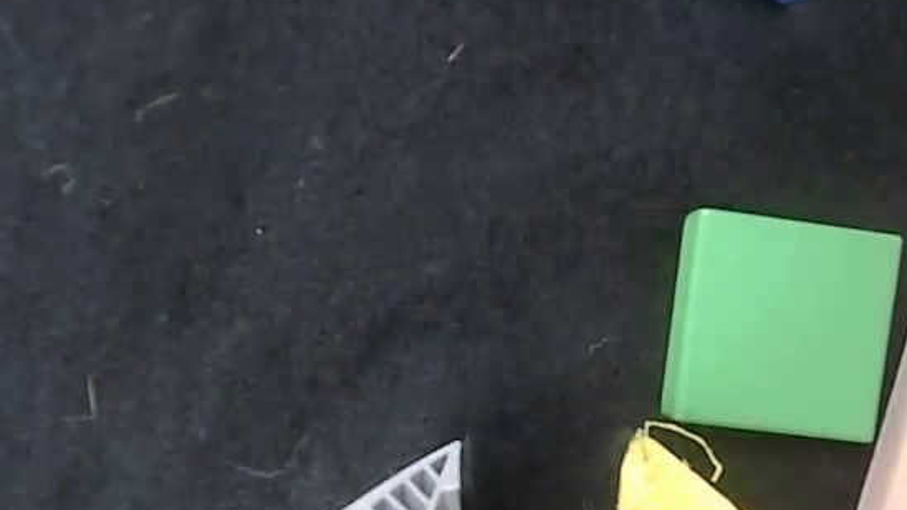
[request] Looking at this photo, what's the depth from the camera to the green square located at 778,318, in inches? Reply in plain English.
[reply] In this image, the depth of the green square located at 778,318 is roughly 4.8 inches.
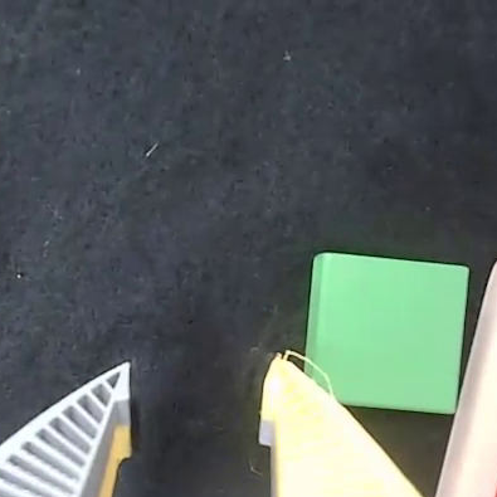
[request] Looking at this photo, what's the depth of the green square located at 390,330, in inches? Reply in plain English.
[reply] In this image, the depth of the green square located at 390,330 is roughly 5.2 inches.
